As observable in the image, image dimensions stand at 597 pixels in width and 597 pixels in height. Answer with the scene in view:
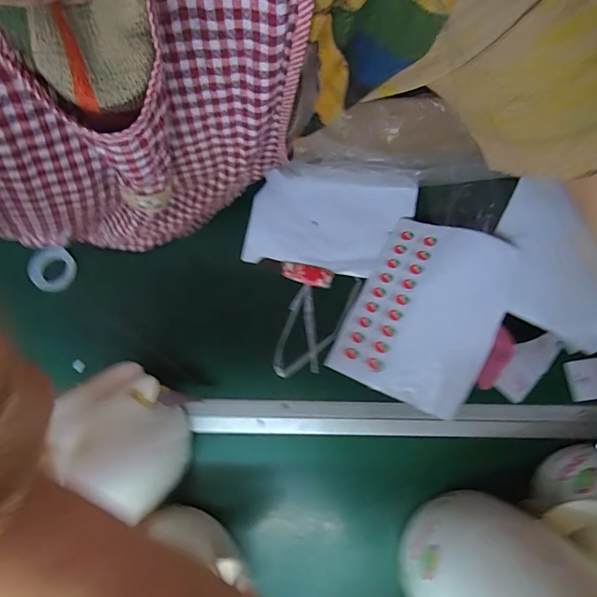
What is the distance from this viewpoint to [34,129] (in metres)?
0.224

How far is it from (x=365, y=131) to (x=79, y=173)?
371mm

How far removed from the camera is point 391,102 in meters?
0.524

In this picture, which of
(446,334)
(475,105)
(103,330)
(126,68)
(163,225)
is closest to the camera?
(126,68)

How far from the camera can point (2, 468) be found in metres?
0.175

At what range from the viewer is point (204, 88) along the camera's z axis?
264 millimetres

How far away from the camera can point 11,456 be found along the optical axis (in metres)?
0.183

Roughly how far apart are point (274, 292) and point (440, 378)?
0.244 meters

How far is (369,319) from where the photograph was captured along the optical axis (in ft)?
1.795

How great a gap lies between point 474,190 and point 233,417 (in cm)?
46.0

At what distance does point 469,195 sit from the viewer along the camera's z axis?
0.603m

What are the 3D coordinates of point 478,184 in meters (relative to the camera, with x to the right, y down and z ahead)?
(0.261, -0.165, 0.606)

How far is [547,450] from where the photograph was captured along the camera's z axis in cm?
51.0

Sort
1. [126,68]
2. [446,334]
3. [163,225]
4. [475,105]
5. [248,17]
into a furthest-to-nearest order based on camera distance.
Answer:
1. [446,334]
2. [163,225]
3. [475,105]
4. [248,17]
5. [126,68]

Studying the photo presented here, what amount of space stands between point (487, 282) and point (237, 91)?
1.292 feet

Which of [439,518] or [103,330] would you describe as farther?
[103,330]

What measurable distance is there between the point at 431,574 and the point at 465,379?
213 mm

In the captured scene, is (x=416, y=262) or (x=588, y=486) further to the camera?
(x=416, y=262)

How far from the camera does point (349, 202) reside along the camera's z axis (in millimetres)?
599

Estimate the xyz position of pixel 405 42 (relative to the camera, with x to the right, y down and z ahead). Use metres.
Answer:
(0.060, -0.145, 0.236)

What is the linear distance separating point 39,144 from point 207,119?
0.347ft

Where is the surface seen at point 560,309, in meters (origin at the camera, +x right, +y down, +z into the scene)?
(0.325, 0.013, 0.519)

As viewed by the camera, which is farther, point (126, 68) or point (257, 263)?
point (257, 263)
